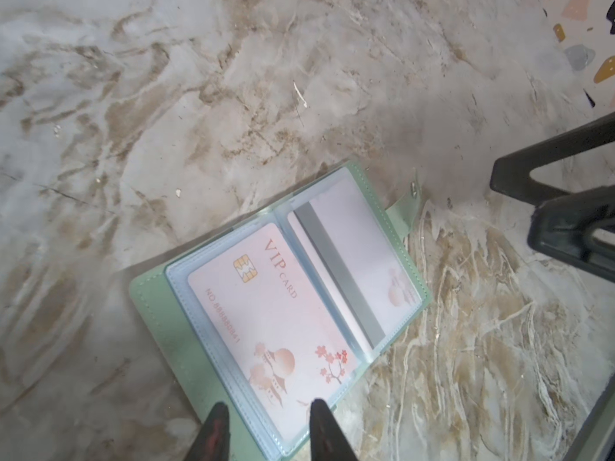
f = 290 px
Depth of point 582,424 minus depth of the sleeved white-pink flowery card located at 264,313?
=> Point 582,424 is farther by 12.7 cm.
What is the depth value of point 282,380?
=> 13.3 cm, roughly.
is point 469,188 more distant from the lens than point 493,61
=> no
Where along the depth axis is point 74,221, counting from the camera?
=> Roughly 11.8 cm.
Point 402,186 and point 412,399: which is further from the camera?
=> Point 402,186 sits farther back.
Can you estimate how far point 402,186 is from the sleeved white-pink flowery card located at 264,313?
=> approx 14.8 cm
